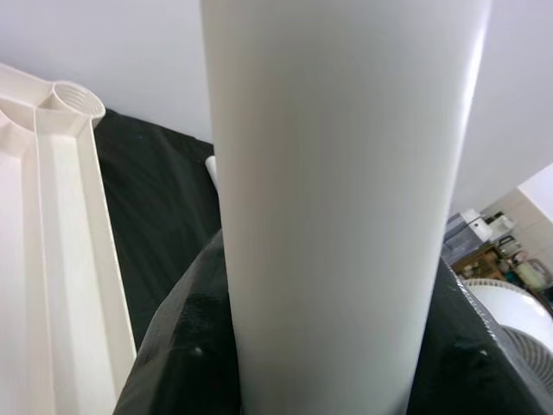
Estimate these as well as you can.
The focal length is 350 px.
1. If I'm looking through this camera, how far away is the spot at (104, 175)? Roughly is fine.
Estimated at 39 centimeters.
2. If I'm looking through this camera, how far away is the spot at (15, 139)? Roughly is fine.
Estimated at 31 centimeters.
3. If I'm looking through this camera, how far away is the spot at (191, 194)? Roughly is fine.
Estimated at 49 centimeters.
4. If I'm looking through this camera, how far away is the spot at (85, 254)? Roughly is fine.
Estimated at 29 centimeters.
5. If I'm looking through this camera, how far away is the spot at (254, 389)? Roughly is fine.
Estimated at 6 centimeters.
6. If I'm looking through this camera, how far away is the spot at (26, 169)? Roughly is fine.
Estimated at 31 centimeters.
